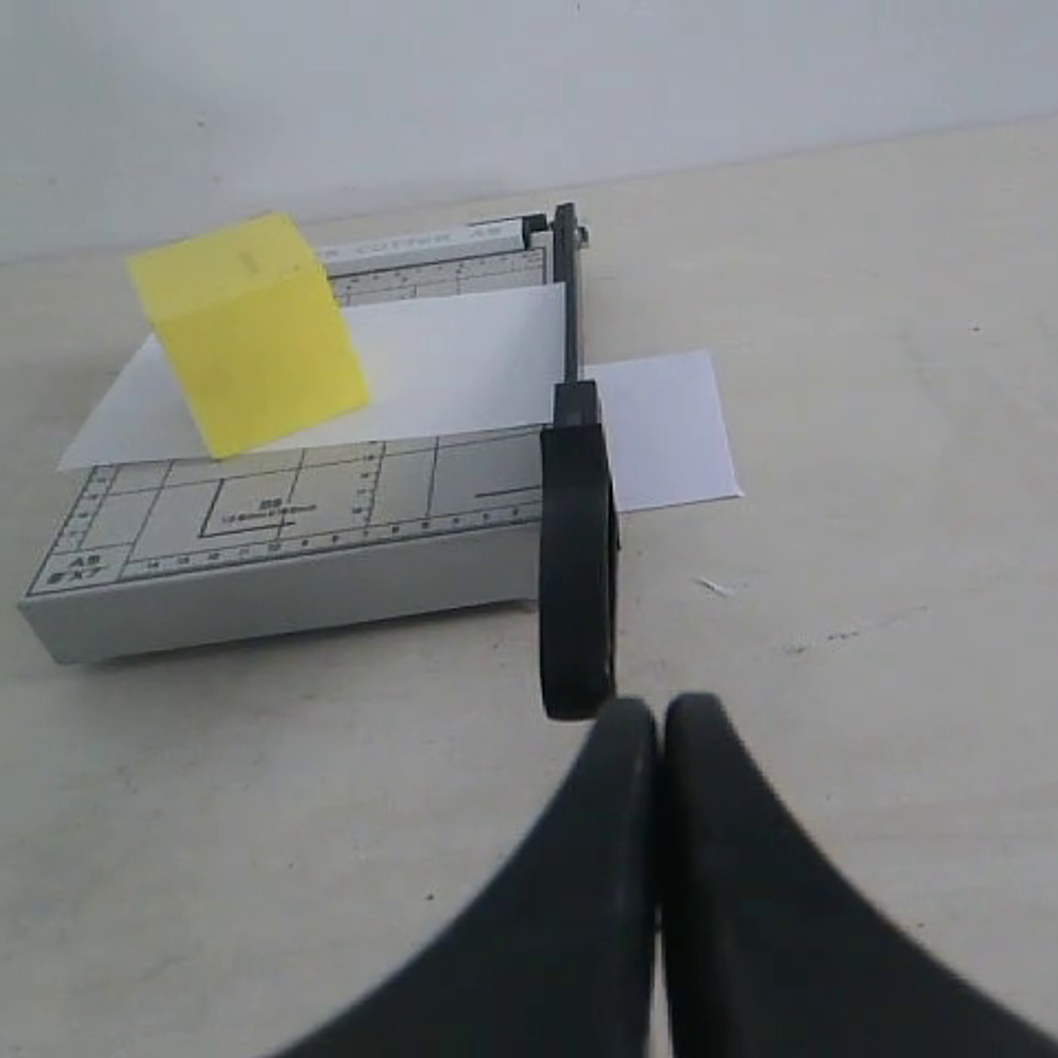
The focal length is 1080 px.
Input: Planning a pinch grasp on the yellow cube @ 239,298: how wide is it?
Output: 5.9 centimetres
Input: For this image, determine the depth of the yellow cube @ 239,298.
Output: 38.0 centimetres
